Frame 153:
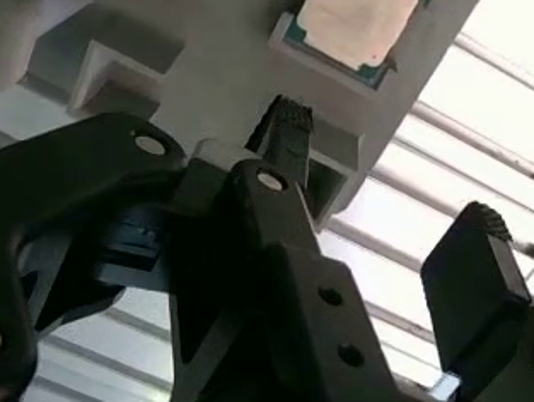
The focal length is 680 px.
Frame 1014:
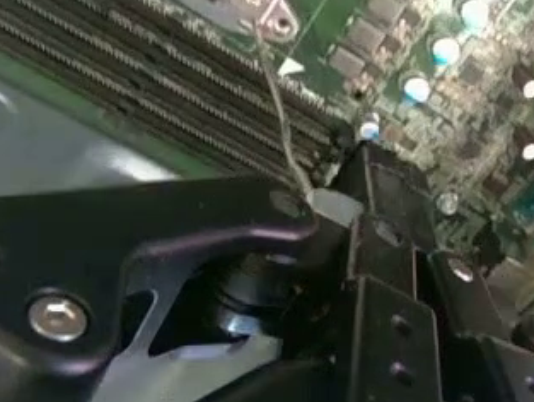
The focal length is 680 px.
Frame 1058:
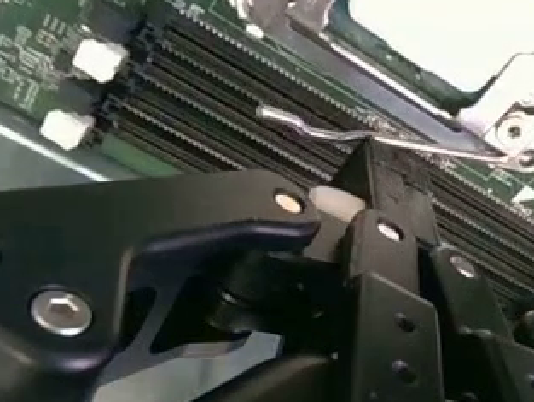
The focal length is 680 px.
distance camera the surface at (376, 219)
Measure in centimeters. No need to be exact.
12 centimetres
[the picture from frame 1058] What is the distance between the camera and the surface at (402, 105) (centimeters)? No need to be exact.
17 centimetres
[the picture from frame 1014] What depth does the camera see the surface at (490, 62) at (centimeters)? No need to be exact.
21 centimetres
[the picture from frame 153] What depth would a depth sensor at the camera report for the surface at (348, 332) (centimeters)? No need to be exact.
8 centimetres
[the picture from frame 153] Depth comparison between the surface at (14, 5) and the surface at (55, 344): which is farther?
The surface at (55, 344)
